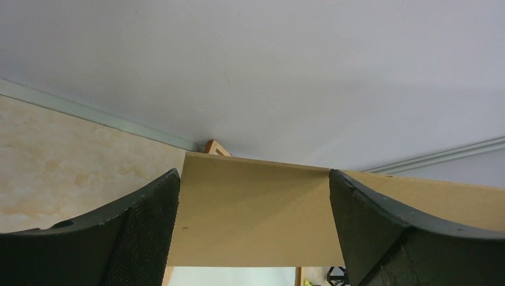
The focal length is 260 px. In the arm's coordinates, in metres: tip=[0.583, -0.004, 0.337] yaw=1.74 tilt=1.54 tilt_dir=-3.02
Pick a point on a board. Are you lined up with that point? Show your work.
Board: pixel (250, 208)
Spot straight below the gripper: (228, 187)
Offset right in the image ≈ 0.028 m
Offset up in the image ≈ -0.004 m
Image right, in the arm's axes = (cos(yaw), sin(yaw)) = (cos(1.74), sin(1.74)) = (-0.168, 0.986)
Image up, in the arm's axes = (-sin(yaw), cos(yaw)) = (-0.986, -0.168)
Move = offset right × image right + offset up × image up = 0.028 × (-0.168, 0.986) + (-0.004) × (-0.986, -0.168) = (-0.001, 0.028) m
Goal = tip + move = (0.583, -0.004) + (-0.001, 0.028) = (0.582, 0.024) m
Length of the move = √((-0.001)² + 0.028²) = 0.028 m
Lined up (within 0.02 m)? 0.028 ≥ 0.02, so no
